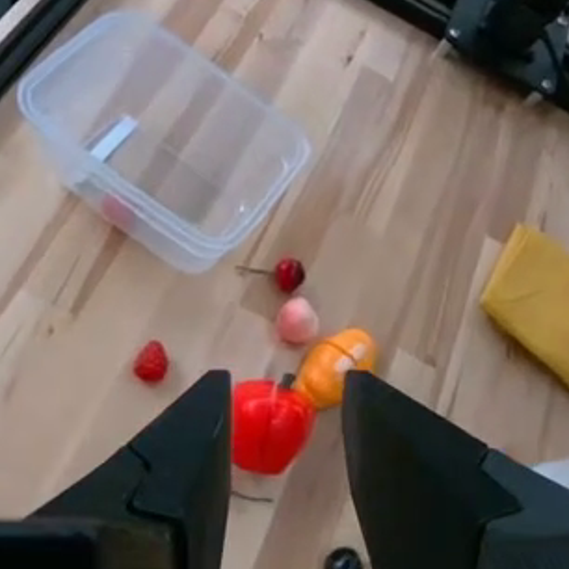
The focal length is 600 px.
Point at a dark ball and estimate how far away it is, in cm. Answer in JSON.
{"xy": [343, 562], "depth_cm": 37.8}
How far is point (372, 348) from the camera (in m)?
0.432
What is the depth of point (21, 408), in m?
0.379
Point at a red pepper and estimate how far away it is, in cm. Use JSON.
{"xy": [272, 410], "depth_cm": 37.3}
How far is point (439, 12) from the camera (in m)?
0.615
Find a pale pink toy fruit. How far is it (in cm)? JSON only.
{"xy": [298, 322], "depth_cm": 42.9}
